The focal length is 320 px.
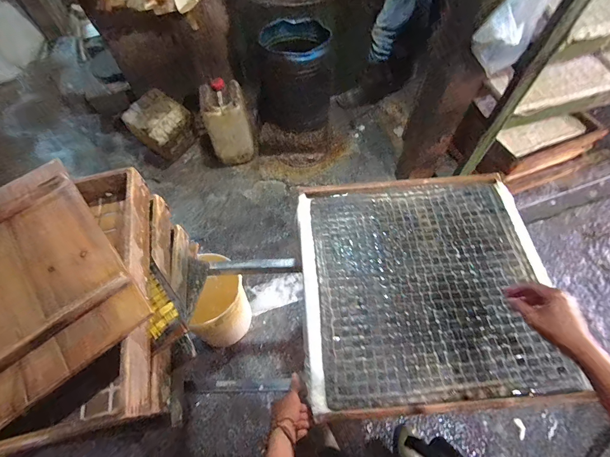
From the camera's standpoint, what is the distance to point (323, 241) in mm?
797

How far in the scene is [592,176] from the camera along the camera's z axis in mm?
1983

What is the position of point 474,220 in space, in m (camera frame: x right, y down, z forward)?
(0.427, -0.020, 0.812)

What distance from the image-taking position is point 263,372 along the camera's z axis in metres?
1.407

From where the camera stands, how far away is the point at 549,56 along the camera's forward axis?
43.87 inches

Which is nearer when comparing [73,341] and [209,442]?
[73,341]

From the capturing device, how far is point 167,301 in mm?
711

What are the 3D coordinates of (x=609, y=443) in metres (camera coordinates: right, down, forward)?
(0.504, 0.358, 0.535)

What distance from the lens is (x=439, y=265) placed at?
0.759 metres

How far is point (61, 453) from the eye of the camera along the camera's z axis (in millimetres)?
1191

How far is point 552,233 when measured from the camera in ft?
5.661

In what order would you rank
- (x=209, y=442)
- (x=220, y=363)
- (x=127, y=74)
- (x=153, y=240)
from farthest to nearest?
(x=127, y=74) > (x=220, y=363) > (x=209, y=442) > (x=153, y=240)

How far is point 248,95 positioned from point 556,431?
84.12 inches

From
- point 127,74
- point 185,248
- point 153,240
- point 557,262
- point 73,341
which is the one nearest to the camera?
point 73,341

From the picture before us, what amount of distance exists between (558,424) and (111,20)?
2.335 meters

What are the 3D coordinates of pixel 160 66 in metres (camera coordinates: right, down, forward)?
(-0.860, -0.967, 1.919)

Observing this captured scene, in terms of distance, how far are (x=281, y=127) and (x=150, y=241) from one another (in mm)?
1307

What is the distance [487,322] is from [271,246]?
1185 millimetres

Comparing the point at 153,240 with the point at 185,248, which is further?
the point at 185,248

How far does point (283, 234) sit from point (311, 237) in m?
0.958

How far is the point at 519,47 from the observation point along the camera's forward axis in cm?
105.7

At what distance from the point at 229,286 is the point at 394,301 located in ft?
2.476

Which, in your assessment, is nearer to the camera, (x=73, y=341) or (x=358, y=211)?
(x=73, y=341)
